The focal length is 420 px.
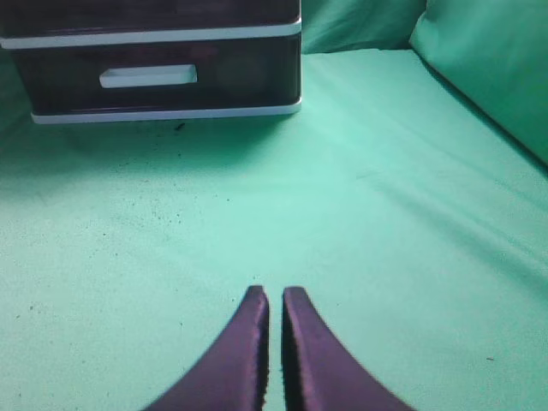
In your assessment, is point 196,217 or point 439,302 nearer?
point 439,302

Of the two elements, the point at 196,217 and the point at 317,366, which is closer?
the point at 317,366

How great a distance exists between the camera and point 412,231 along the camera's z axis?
32.9 cm

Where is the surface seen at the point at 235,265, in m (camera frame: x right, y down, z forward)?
(-0.030, 0.056, 0.313)

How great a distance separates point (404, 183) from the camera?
37.7 cm

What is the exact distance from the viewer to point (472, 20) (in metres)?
0.48

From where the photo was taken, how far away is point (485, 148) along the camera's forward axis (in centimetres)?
41.3

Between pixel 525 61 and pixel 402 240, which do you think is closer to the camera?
pixel 402 240

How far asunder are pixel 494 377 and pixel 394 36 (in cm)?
53.5

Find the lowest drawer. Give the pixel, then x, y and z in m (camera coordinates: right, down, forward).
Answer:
[155,78], at (-0.130, -0.121, 0.456)

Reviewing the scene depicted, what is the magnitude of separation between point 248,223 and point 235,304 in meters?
0.08

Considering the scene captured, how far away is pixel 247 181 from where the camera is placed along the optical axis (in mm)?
396

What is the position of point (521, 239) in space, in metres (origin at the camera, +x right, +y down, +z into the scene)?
(0.183, 0.037, 0.316)

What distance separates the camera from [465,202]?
352mm

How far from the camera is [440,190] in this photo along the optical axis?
14.43 inches

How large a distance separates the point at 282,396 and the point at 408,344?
82 millimetres

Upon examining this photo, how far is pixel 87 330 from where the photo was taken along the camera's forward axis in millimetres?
277

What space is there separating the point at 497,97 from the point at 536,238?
17.9cm
